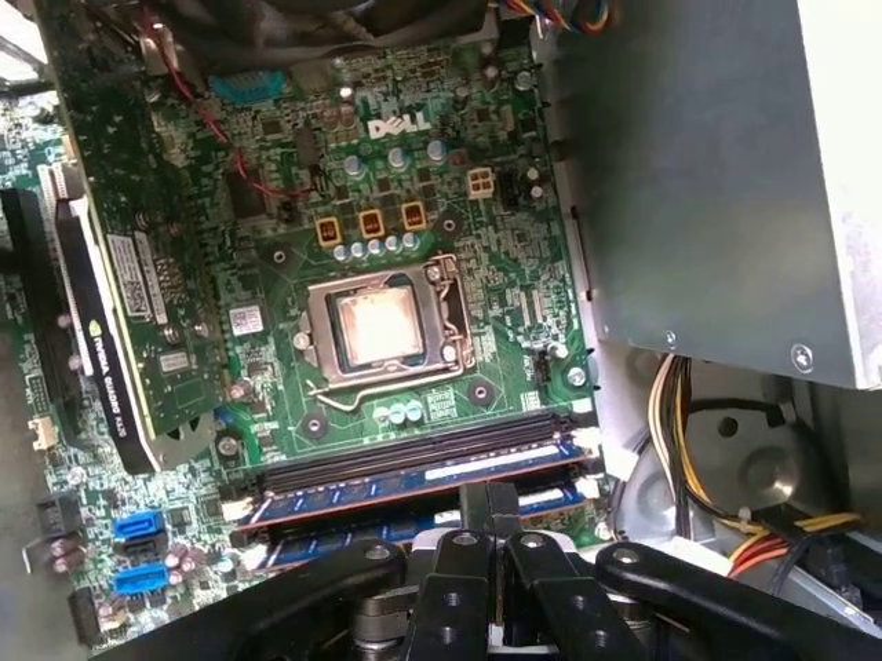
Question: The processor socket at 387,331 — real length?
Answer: 72 millimetres.

